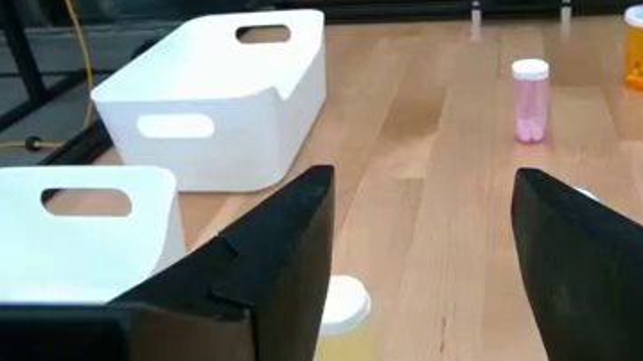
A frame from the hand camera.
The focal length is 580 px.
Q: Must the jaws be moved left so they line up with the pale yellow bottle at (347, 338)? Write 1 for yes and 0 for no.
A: 1
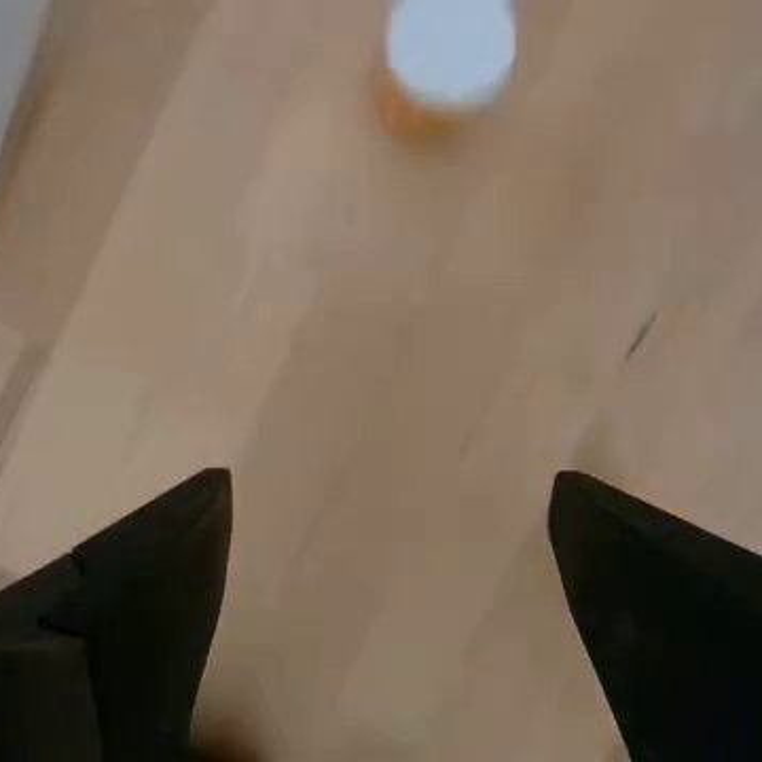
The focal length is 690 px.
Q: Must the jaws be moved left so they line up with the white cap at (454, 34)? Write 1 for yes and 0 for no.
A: 0
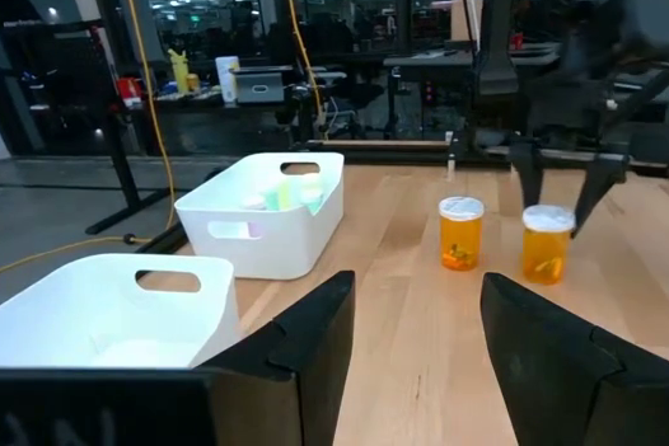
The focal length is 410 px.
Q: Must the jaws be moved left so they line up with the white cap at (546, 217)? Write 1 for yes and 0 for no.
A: 0
